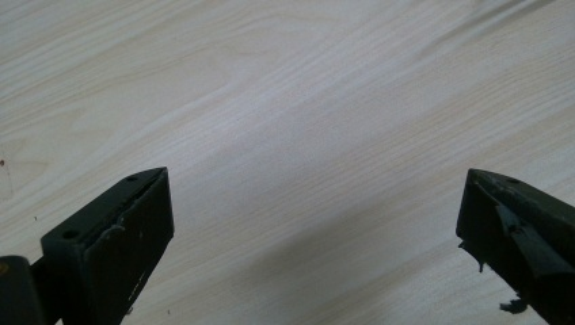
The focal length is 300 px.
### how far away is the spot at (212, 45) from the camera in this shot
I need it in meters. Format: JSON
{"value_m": 0.175}

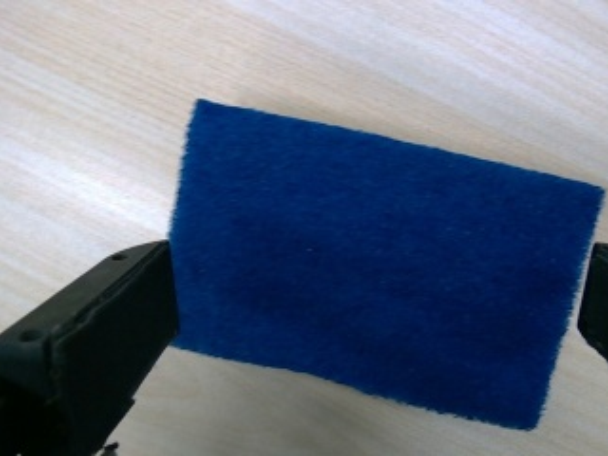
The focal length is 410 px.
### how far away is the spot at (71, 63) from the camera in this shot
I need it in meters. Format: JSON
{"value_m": 0.150}

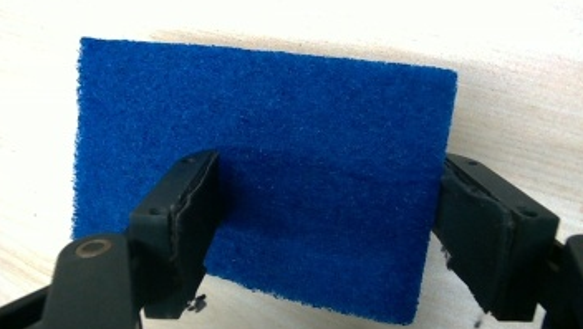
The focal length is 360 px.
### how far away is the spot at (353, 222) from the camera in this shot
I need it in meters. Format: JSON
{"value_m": 0.110}

